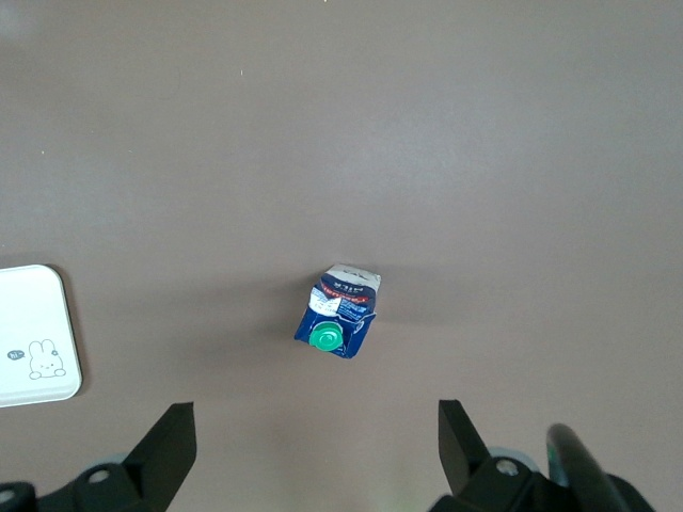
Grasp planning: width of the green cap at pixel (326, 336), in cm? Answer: roughly 3.2 centimetres
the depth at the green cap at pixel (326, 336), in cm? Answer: Looks like 43.3 centimetres.
